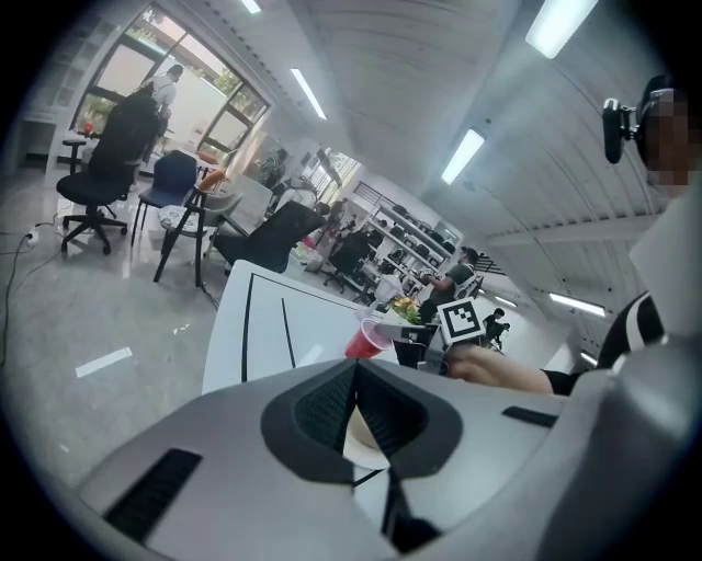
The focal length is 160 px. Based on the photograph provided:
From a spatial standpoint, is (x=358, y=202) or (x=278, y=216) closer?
(x=278, y=216)

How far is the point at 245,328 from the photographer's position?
239 millimetres

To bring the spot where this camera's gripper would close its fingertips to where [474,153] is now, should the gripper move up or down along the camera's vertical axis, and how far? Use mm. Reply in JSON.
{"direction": "up", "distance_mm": 1411}

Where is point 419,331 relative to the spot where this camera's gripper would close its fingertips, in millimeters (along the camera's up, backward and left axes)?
(-36, -160, -107)

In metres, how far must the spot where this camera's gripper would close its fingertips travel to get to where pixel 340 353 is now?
0.26

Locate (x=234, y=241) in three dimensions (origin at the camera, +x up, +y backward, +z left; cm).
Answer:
(27.0, -99.5, 82.8)

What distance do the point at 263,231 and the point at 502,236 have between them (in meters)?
3.96

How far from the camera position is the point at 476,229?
315.3cm

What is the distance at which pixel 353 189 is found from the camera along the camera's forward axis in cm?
394.1

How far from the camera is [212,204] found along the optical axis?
3.401ft

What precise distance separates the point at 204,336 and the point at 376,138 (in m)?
3.86

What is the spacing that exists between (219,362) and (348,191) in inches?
176.48

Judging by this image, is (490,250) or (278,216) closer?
(278,216)

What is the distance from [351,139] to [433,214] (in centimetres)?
262.9

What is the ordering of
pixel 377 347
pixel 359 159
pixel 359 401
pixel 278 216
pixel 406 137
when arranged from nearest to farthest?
pixel 359 401 < pixel 377 347 < pixel 278 216 < pixel 406 137 < pixel 359 159

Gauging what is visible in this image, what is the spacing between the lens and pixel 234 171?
2858 millimetres

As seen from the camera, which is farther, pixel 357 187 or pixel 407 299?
pixel 357 187

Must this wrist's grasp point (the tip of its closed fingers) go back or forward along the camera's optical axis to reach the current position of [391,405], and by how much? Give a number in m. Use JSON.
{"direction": "back", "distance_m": 0.038}

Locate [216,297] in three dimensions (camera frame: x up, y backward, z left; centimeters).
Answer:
(-14.6, -116.7, 115.5)

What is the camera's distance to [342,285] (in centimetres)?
314.6

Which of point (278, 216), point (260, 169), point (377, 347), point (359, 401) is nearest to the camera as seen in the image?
point (359, 401)

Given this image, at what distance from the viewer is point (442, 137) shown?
1695 mm

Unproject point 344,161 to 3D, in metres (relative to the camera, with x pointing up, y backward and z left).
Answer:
(3.155, -3.849, 0.224)

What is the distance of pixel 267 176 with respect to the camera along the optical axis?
3.29 metres

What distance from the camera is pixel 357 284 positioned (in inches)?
121.48

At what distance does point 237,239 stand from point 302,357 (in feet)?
3.62

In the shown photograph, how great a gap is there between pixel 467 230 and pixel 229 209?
4508 mm
